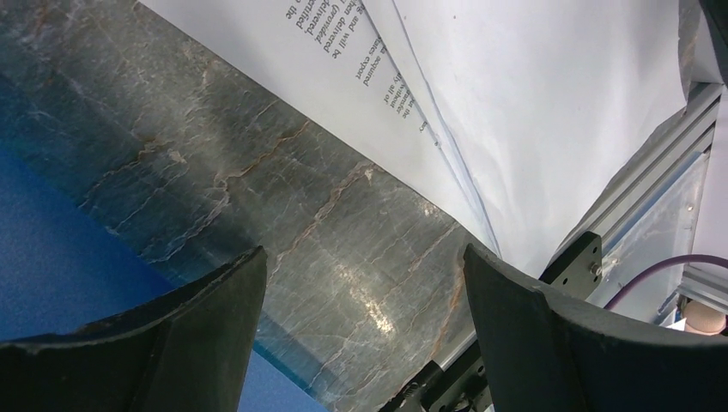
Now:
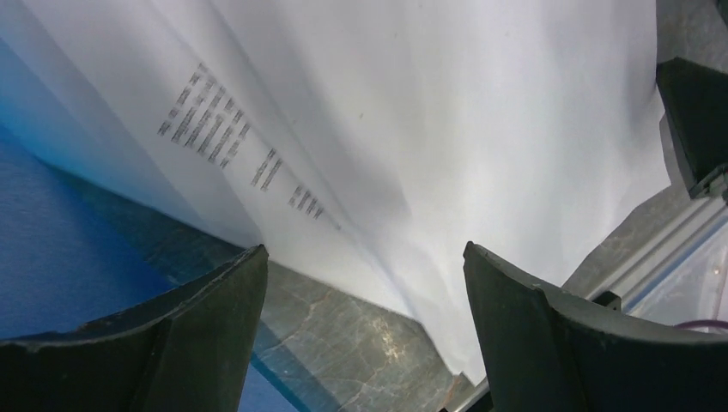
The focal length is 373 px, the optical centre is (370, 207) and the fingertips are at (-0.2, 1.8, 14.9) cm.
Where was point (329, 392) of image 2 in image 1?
[308, 350]
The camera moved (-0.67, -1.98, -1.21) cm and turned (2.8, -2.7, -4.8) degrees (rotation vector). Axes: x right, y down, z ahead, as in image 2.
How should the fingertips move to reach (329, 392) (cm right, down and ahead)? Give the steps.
Same point in image 1: (308, 350)
Lens distortion: small
Without the rotation = (308, 350) rotated by (-2.8, 2.7, 4.8) degrees = (312, 365)
Disparity in y = 365 − 392 = -27 px
Pixels from centre = 365 − 207 = 158 px
Depth = (focal length × move down − pixels from centre × move ahead) / disparity = (373 × (-1.98) − 158 × (-1.21)) / (-27) = (-738.54 − (-191.18)) / (-27) = -547.36 / (-27) = 20.3 cm
Right of the camera = (x − centre x) × depth / focal length = (329 − 370) × 20.3 / 373 = -2.2 cm
Down from the camera = (y − centre y) × depth / focal length = (392 − 207) × 20.3 / 373 = 10.1 cm
From the fingertips = (right, down, depth) − fingertips = (-2.2, 10.1, 20.3) − (-0.2, 1.8, 14.9) = (-2.0, 8.3, 5.4) cm
Would the fingertips close on that exact spot? no
